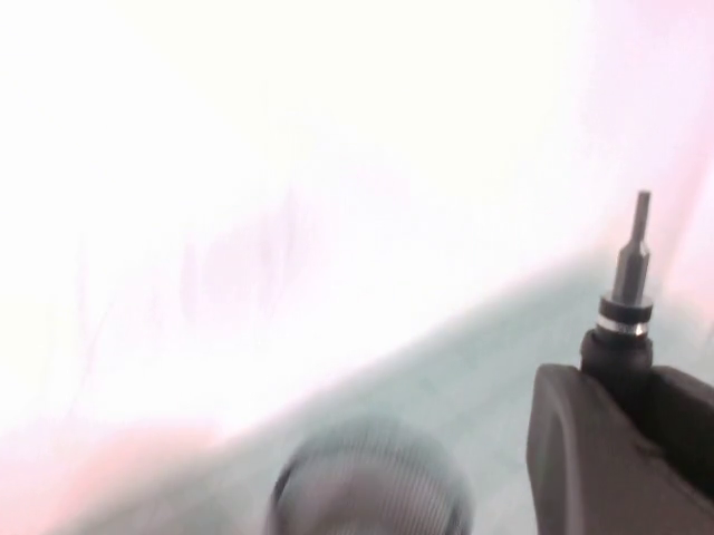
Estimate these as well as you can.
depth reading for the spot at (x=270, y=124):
34.9cm
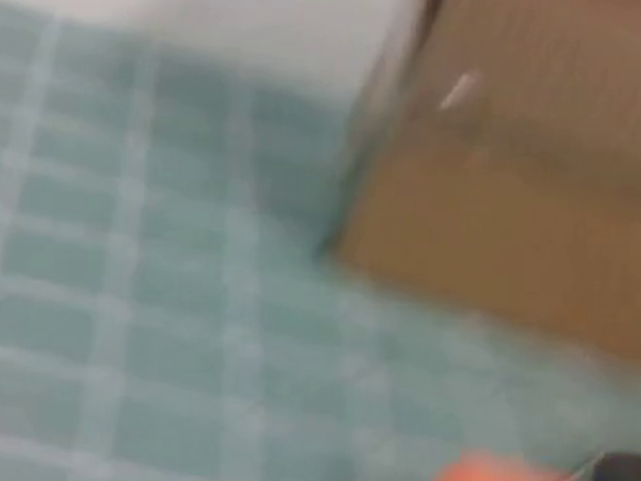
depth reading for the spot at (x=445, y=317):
50.7cm
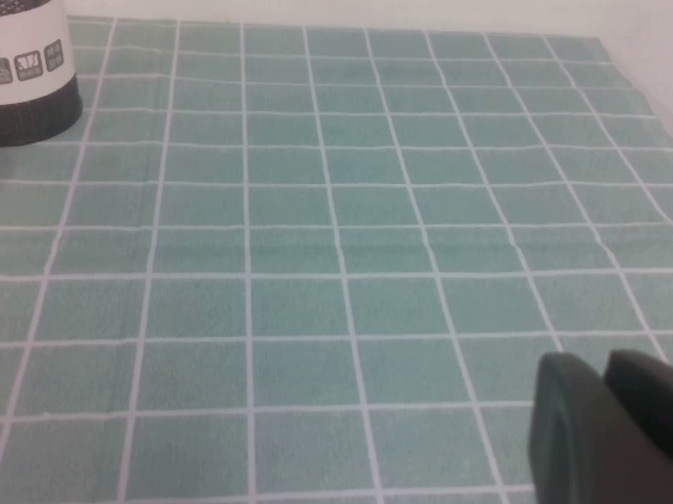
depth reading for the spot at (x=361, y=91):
50.6cm
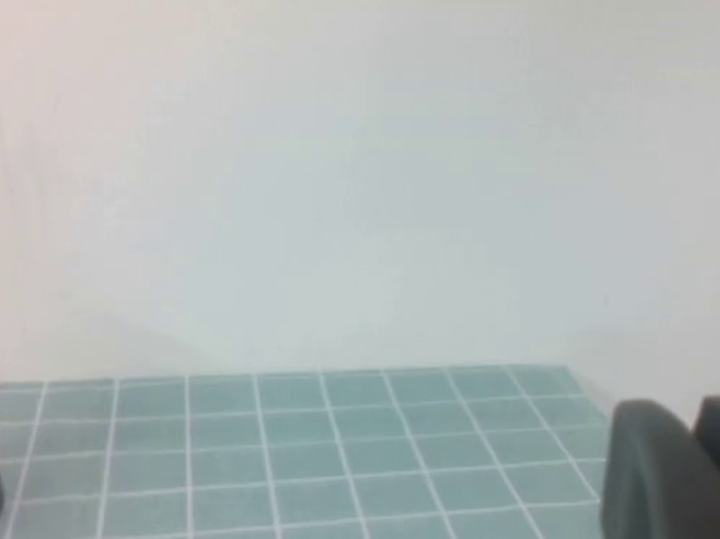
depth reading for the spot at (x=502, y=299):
63.9cm
